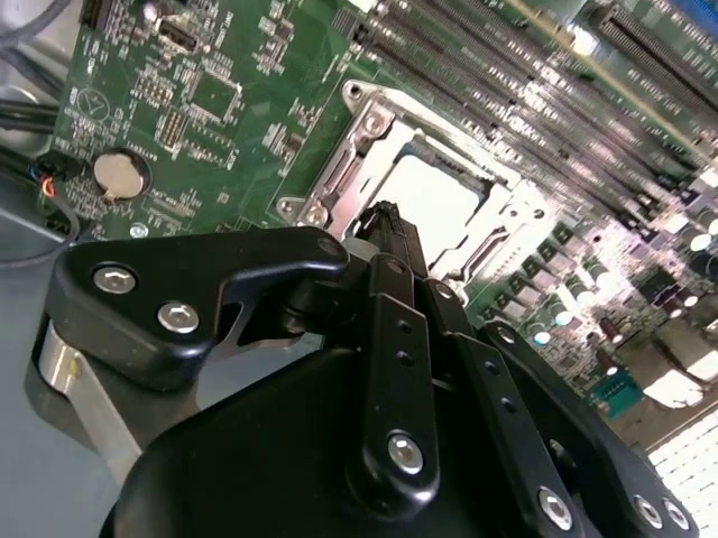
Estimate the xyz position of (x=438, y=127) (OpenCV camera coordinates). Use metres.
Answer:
(0.032, -0.054, 0.175)

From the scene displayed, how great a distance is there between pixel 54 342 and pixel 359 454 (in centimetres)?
5.5

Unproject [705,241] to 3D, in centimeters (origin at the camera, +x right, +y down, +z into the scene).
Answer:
(15.2, -1.0, 19.2)

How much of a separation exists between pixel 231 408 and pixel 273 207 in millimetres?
138

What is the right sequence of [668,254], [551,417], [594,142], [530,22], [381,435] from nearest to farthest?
[381,435]
[551,417]
[530,22]
[594,142]
[668,254]

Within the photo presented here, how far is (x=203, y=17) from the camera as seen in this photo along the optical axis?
0.159 m

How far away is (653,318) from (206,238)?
22.7 centimetres

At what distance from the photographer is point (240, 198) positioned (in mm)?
195

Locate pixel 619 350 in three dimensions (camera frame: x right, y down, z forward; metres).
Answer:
(0.139, 0.045, 0.233)

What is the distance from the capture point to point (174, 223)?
20.2 cm

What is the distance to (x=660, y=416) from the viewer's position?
0.223m

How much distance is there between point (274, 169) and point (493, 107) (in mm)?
91

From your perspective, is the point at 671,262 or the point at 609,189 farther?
the point at 671,262

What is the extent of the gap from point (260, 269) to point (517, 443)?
0.060 meters

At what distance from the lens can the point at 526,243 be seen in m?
0.204

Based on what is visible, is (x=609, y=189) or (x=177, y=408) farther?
(x=609, y=189)

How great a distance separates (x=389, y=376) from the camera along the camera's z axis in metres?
0.079

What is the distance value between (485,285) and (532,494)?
0.512 feet

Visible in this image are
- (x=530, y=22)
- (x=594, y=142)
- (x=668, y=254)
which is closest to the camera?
(x=530, y=22)

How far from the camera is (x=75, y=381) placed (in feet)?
0.245

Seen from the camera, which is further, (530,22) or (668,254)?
(668,254)

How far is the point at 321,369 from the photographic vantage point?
0.275 feet

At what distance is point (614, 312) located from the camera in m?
0.222
